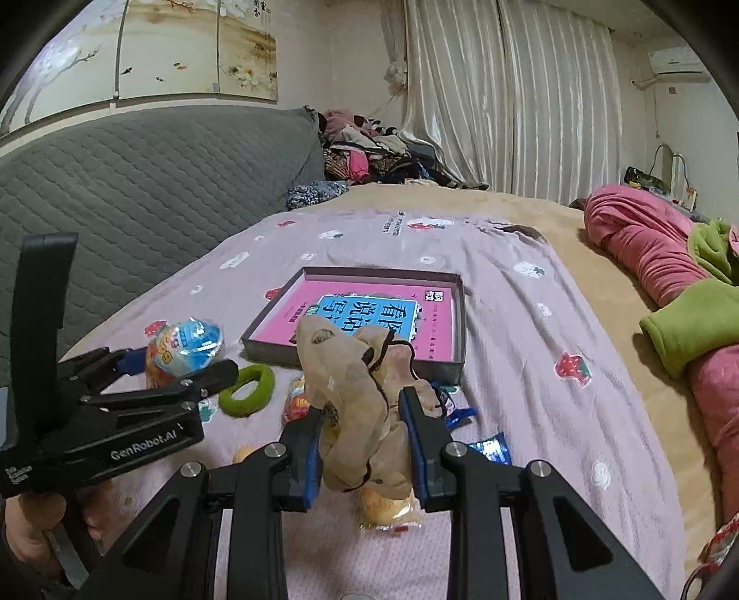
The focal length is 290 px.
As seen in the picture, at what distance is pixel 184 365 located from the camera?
15.2 centimetres

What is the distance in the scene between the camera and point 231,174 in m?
0.92

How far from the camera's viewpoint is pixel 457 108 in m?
1.91

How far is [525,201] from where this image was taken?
3.944ft

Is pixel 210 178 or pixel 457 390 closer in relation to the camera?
pixel 457 390

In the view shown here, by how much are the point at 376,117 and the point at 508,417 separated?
2838 mm

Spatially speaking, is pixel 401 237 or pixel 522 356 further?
pixel 401 237

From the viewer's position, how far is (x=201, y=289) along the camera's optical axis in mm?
562

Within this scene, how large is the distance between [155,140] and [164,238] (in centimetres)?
34.6

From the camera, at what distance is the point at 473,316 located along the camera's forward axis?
420 millimetres

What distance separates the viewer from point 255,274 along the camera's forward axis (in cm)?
60.6

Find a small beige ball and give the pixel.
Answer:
(245, 455)

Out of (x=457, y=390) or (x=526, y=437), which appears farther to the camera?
(x=457, y=390)

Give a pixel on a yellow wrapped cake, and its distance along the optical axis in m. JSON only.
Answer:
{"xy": [388, 506], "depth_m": 0.183}

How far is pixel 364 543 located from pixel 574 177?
10.285 ft

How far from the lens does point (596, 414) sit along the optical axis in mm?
240

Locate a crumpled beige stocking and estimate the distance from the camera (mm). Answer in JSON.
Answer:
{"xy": [356, 393], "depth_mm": 103}

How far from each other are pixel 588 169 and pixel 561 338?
9.391 feet

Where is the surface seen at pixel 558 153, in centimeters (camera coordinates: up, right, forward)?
(160.6, 181.2, 186.2)

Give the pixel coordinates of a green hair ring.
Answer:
[247,388]

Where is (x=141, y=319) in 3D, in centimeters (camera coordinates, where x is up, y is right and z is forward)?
(0.8, -48.4, 46.6)
